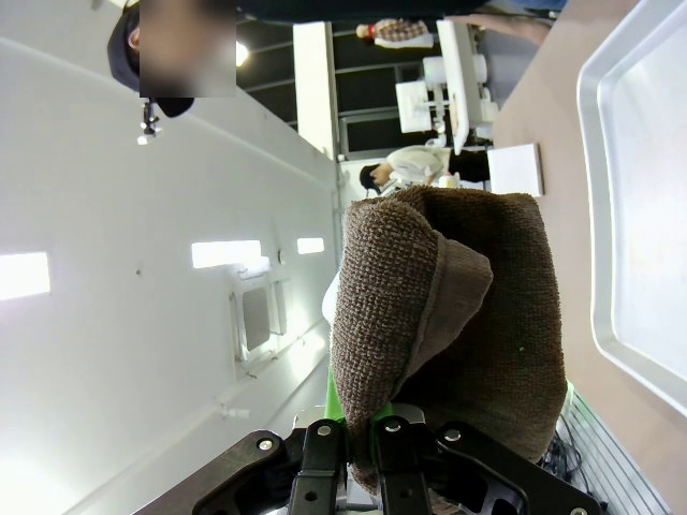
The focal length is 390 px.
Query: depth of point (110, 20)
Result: That's 1.723 meters.
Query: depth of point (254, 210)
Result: That's 3.557 meters.
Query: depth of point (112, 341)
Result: That's 1.800 meters.
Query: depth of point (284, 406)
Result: That's 3.774 meters.
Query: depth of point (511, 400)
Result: That's 0.131 meters.
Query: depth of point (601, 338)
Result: That's 0.410 meters.
